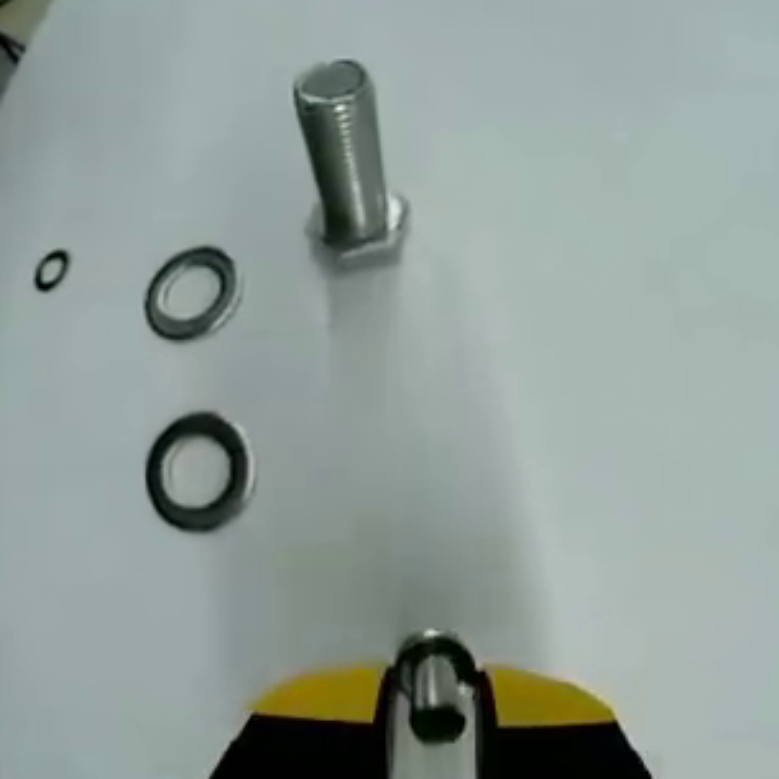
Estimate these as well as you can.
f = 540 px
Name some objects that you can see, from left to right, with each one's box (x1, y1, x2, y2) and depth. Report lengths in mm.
small black ring: [33, 250, 69, 294], 175 mm
metal washer ring: [146, 411, 255, 534], 148 mm
metal washer ring: [146, 245, 240, 342], 170 mm

